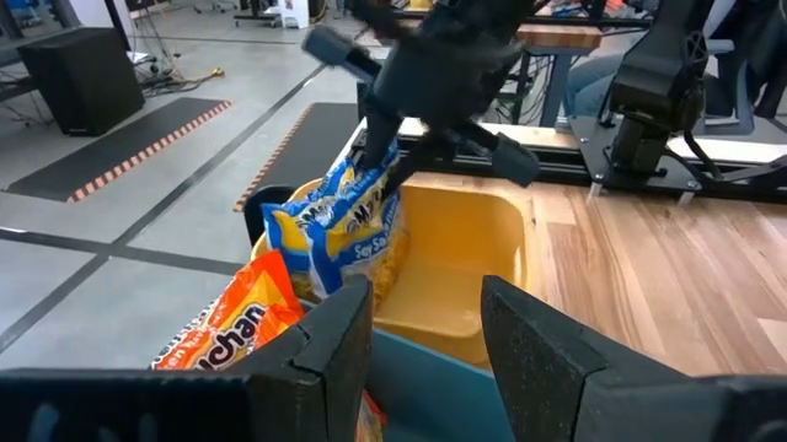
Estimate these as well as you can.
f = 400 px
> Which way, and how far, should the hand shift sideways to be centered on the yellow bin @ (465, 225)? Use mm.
Right: 55 mm
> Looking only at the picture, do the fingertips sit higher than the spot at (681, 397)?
Yes
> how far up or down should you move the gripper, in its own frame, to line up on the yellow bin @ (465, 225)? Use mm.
Down: 76 mm
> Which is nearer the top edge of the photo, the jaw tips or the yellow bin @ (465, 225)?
The yellow bin @ (465, 225)
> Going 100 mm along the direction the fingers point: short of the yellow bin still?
Yes
